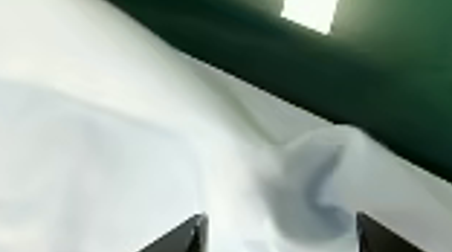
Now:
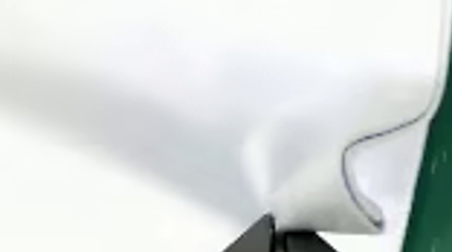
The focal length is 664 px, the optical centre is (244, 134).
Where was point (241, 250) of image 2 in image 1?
on the gripper
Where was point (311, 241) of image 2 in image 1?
on the gripper
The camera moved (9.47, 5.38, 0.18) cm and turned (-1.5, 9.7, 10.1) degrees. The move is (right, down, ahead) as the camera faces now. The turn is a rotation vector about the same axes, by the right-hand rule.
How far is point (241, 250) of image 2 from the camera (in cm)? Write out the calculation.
Match in image 1: it moves with the camera, so can't triangulate
Depth ≈ 14.2 cm
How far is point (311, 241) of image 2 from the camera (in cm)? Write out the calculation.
Match in image 1: it moves with the camera, so can't triangulate
Depth ≈ 15.0 cm
